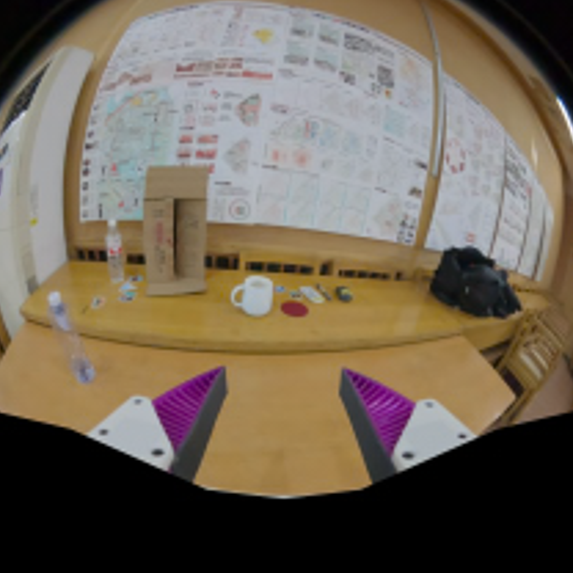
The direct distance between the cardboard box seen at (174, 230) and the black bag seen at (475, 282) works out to 1291mm.
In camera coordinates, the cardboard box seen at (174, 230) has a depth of 765mm.
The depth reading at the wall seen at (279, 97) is 729mm.
